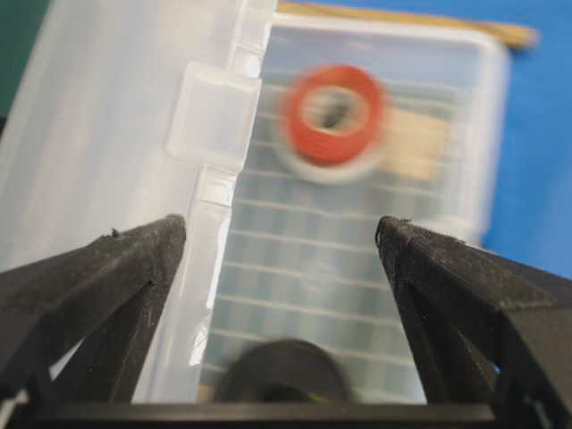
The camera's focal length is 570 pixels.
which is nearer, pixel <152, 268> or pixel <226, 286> pixel <152, 268>
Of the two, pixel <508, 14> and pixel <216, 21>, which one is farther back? pixel <508, 14>
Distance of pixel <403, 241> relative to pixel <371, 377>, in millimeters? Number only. 249
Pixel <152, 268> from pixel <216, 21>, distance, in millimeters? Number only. 268
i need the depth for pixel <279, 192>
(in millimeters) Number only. 409
